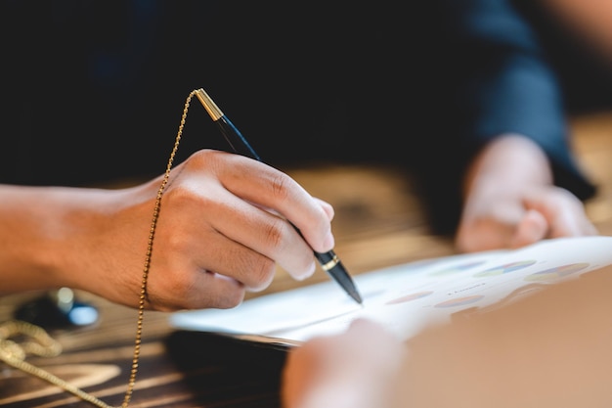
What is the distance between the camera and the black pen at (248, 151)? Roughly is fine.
47 cm.

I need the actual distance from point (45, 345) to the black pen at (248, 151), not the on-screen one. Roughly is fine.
18 cm.

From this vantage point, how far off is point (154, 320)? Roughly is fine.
57 cm.

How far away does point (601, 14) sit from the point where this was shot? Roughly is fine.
67 cm.

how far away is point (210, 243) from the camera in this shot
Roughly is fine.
47 cm.

